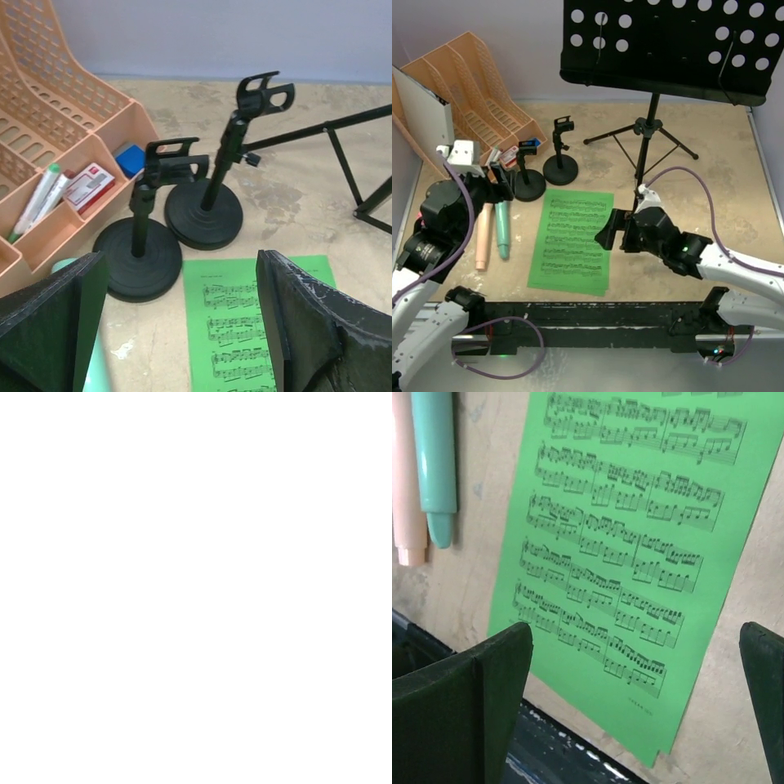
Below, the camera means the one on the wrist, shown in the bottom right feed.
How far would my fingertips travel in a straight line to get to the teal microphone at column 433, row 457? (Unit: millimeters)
About 301 millimeters

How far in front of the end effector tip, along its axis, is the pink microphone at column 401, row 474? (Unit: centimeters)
About 23.6 centimeters

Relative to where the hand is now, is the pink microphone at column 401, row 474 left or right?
Left

